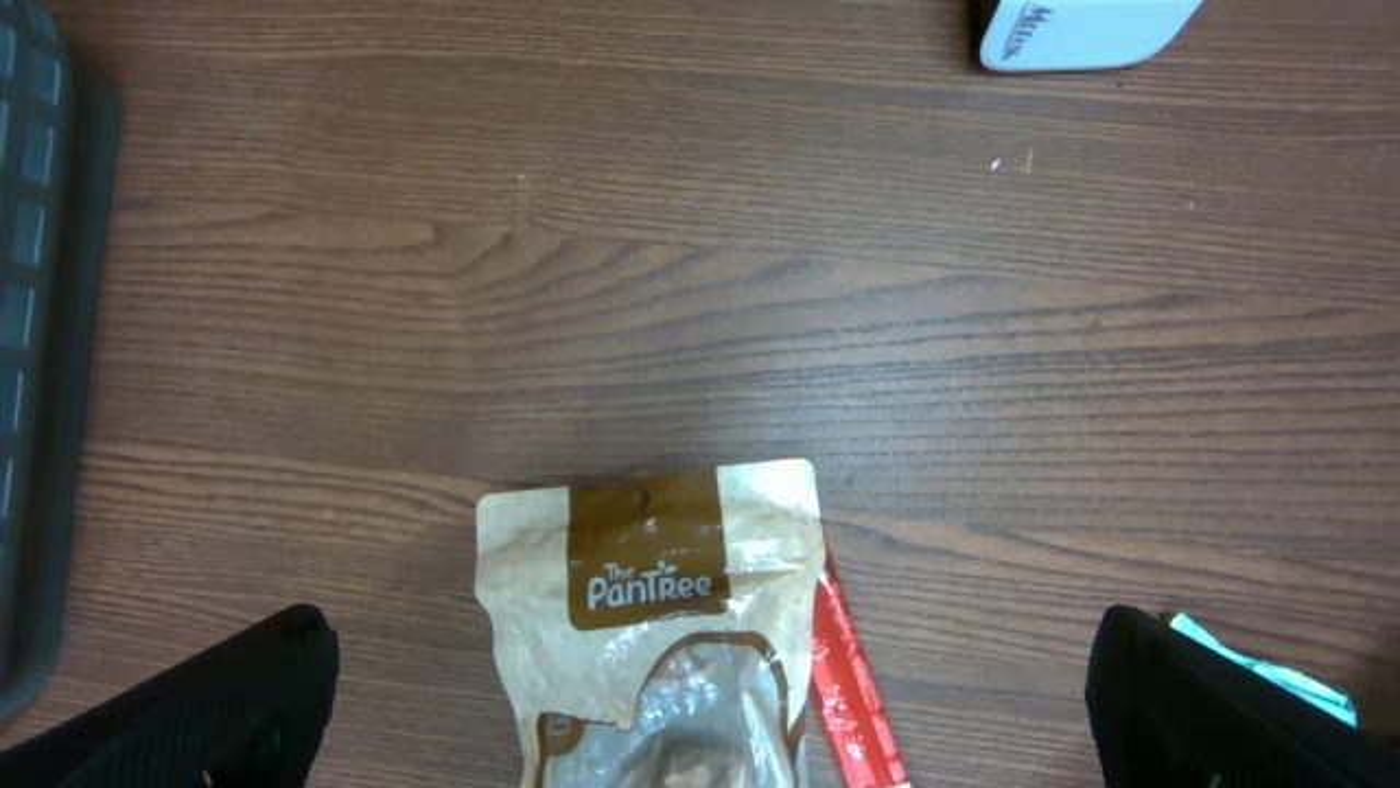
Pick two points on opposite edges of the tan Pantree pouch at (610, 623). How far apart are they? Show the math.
Real span ≈ 14.2 cm
Edges: (493, 623), (810, 623)
Span in the image = 810 - 493 = 317 px
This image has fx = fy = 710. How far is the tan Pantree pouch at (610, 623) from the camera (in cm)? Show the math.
Depth = focal length × real span / span in the image = 710 × 14.2 / 317 = 31.8 cm
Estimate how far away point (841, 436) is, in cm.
33.6
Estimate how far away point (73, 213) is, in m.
0.335
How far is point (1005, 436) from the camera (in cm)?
33.4
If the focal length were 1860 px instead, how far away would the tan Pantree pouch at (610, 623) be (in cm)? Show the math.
Depth = focal length × real span / span in the image = 1860 × 14.2 / 317 = 83.3 cm
